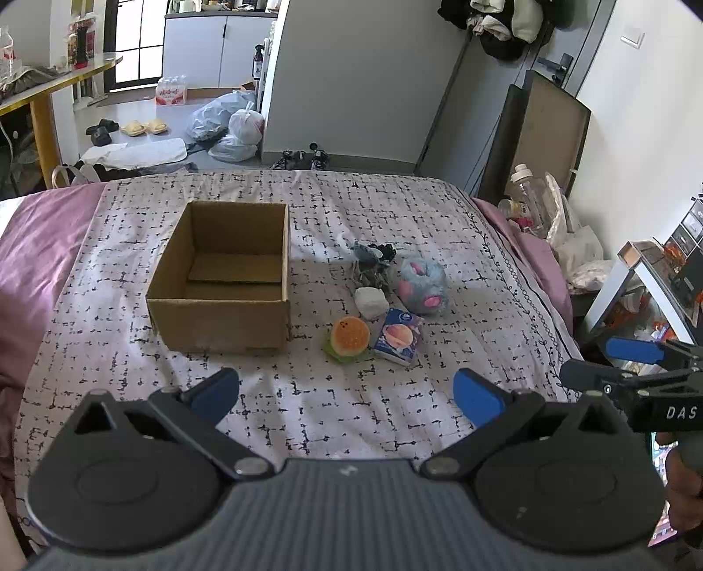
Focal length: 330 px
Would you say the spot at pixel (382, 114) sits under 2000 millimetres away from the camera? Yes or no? Yes.
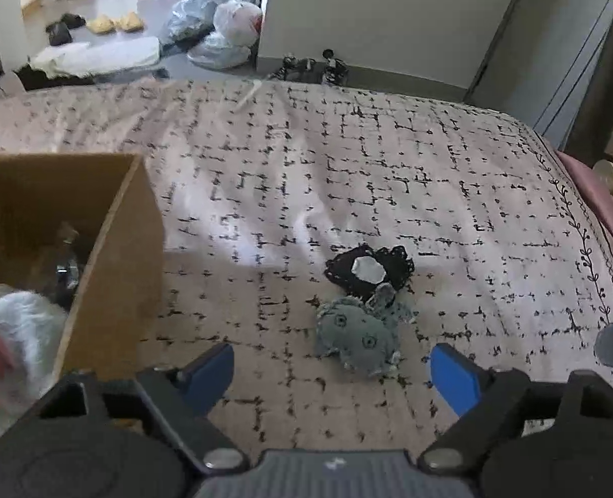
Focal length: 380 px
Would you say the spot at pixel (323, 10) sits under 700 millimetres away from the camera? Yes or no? No.
